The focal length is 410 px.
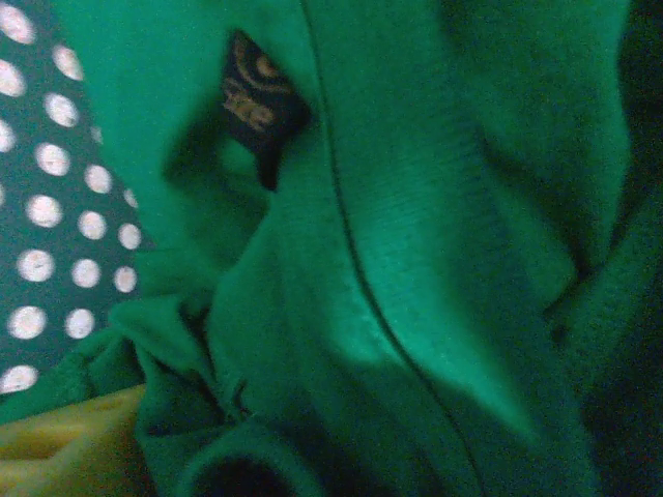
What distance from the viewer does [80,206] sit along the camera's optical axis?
0.567 ft

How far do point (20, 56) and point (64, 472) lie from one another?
0.694 ft

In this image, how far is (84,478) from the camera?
0.206ft

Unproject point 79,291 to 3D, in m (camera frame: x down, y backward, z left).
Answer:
(0.016, -0.165, 0.104)

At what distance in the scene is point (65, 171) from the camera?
178 mm

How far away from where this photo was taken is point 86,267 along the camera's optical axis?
0.546ft

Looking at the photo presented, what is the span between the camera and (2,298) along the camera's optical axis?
0.556 feet

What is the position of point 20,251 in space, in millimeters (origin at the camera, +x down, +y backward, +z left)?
(-1, -173, 135)

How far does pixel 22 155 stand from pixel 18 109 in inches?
0.93

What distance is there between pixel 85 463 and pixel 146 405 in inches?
0.65

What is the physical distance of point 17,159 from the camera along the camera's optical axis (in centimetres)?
18.1

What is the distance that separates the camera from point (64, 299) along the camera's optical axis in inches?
6.50

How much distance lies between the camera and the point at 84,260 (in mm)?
167

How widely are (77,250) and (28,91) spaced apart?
8.4 cm

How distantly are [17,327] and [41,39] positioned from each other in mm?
136

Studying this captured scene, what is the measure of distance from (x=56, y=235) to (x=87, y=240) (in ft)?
0.05

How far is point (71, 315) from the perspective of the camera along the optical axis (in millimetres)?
163

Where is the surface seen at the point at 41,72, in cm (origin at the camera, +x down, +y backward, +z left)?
(-8.5, -18.9, 13.7)
